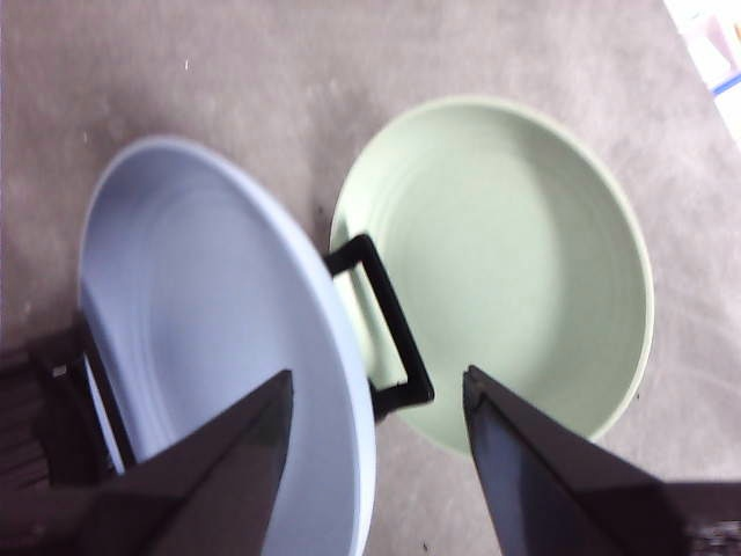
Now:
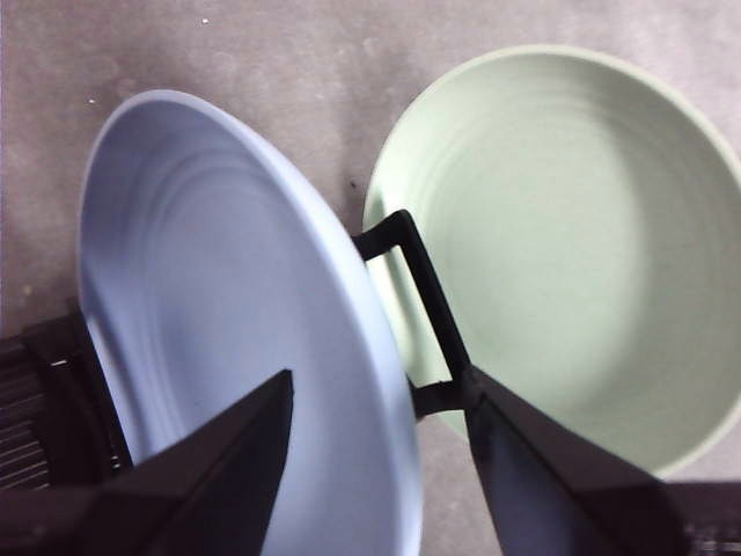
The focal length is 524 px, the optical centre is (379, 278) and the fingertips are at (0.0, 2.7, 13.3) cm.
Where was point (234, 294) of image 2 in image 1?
[221, 305]
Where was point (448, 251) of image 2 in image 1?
[404, 269]
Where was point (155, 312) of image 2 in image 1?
[147, 324]
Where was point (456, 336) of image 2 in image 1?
[411, 342]
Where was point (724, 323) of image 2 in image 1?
[622, 323]
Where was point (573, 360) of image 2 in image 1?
[508, 359]
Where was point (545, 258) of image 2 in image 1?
[484, 274]
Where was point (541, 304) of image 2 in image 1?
[481, 312]
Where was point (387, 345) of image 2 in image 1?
[354, 352]
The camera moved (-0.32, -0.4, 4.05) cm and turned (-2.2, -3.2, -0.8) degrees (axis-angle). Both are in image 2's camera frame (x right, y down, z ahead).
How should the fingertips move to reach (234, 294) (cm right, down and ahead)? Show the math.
Same point in image 1: (221, 305)
Lens distortion: small
Corrected for the turn = (221, 305) rotated by (2.2, 3.2, 0.8) degrees = (252, 283)
Parallax in x = 252 - 234 = 18 px
Pixels from centre = 252 - 379 = -127 px
Depth = (focal length * move right - pixels from centre * move ahead) / parallax = (524 * (-0.32) - (-127) * 4.05) / 18 = (-167.68 - (-514.35)) / 18 = 346.67 / 18 = 19.3 cm
Right of the camera = (x - centre x) * depth / focal length = (234 - 379) * 19.3 / 524 = -5.3 cm
Down from the camera = (y - centre y) * depth / focal length = (294 - 278) * 19.3 / 524 = 0.6 cm
Offset = (right, down, depth) - fingertips = (-5.3, 0.6, 19.3) - (0.0, 2.7, 13.3) = (-5.3, -2.1, 6.0) cm
Is that point where the fingertips would close? no
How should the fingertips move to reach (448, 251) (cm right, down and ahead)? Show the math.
Same point in image 1: (404, 269)
Lens distortion: small
Corrected for the turn = (404, 269) rotated by (2.2, 3.2, 0.8) degrees = (434, 249)
Parallax in x = 434 - 448 = -14 px
Pixels from centre = 434 - 379 = 55 px
Depth = (focal length * move right - pixels from centre * move ahead) / parallax = (524 * (-0.32) - 55 * 4.05) / (-14) = (-167.68 - 222.75) / (-14) = -390.43 / (-14) = 27.9 cm
Right of the camera = (x - centre x) * depth / focal length = (448 - 379) * 27.9 / 524 = 3.7 cm
Down from the camera = (y - centre y) * depth / focal length = (251 - 278) * 27.9 / 524 = -1.4 cm
Offset = (right, down, depth) - fingertips = (3.7, -1.4, 27.9) - (0.0, 2.7, 13.3) = (3.7, -4.1, 14.6) cm
Is that point where the fingertips would close? no
